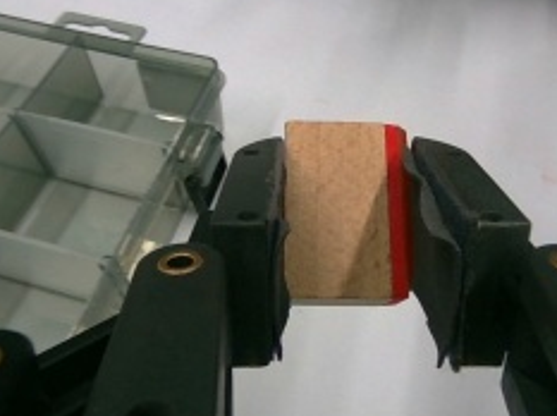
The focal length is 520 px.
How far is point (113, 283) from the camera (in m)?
0.164
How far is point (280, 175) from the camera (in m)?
0.092
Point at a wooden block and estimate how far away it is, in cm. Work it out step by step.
Position in the image: (345, 209)
Endpoints: (346, 123), (346, 302)
Apparent size = 302 - 123 = 179 px
Actual size ~ 3.3 cm
Distance = focal length * actual size / apparent size = 520 * 3.3 / 179 = 9.6 cm
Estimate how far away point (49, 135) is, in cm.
20.2
